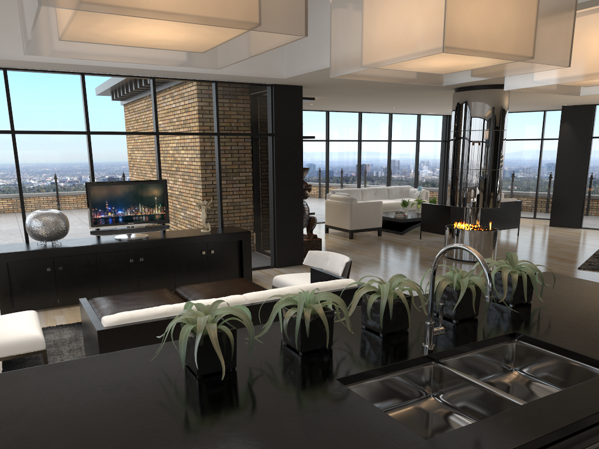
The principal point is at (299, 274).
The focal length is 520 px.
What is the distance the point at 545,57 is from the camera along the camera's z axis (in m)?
1.55

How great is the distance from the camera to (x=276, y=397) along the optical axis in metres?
1.56

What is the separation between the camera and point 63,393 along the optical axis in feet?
5.25

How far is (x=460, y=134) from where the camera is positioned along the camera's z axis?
8.12 meters

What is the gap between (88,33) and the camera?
1.24 m

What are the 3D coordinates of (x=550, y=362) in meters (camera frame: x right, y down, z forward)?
(0.97, 0.34, 1.99)

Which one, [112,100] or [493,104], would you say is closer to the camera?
[112,100]

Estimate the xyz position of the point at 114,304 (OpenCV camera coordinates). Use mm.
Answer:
(-1638, 270, 4584)

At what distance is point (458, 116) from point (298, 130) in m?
2.55

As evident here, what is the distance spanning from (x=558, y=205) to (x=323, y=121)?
5896mm

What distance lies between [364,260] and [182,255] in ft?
10.6

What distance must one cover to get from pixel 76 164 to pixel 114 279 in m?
1.55

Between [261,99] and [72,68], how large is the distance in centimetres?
261

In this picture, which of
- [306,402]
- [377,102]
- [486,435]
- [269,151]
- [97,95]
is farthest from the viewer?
[377,102]

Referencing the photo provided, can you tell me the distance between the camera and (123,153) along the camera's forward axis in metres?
6.73

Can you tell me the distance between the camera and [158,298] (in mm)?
4752

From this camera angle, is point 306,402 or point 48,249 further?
point 48,249

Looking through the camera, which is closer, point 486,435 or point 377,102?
point 486,435

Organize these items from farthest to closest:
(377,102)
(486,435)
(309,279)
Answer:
(377,102)
(309,279)
(486,435)

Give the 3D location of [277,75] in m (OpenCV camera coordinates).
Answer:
(-0.29, -2.65, 6.89)

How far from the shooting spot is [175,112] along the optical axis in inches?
274

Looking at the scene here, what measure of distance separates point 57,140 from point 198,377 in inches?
223

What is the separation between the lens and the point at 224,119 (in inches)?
288
